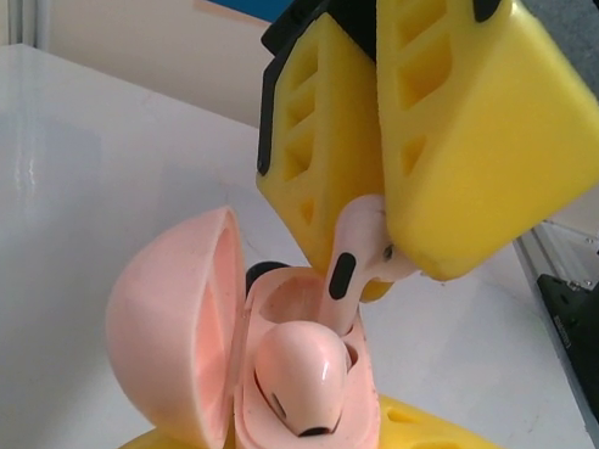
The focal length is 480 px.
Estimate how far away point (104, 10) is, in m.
0.68
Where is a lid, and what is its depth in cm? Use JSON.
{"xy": [178, 296], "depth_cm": 6.2}
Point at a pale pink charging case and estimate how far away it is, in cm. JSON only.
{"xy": [183, 332], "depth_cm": 5.8}
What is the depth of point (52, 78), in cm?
58.8
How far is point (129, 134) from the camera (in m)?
0.51
